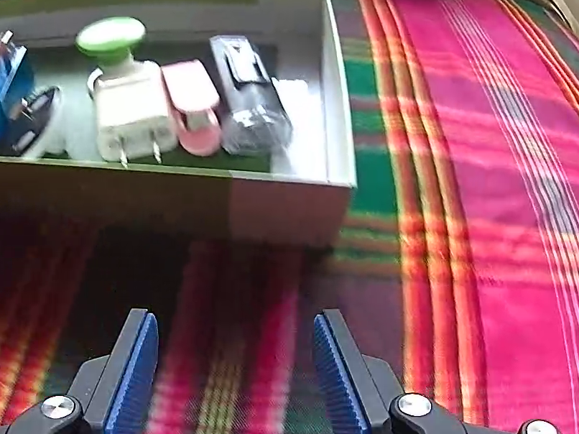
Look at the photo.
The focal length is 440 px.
The green box at (295, 200) and the plaid cloth at (522, 256) are 10.2 centimeters apart.
The width across the pink clip at (191, 90) works out to 1.8 centimeters.
